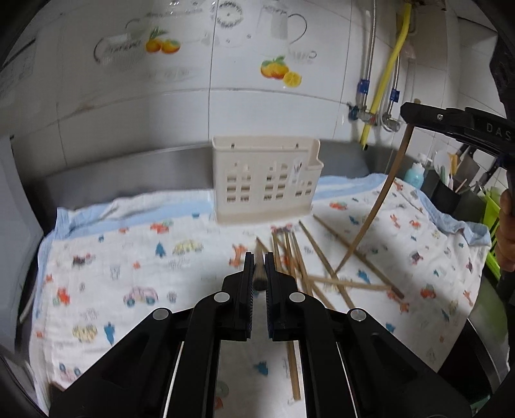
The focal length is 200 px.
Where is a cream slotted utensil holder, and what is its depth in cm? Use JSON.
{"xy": [264, 183], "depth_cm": 31.9}
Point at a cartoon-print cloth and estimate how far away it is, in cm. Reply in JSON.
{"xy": [135, 264], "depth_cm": 25.4}
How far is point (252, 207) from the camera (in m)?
0.343
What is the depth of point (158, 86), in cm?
27.7
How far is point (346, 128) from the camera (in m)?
0.496
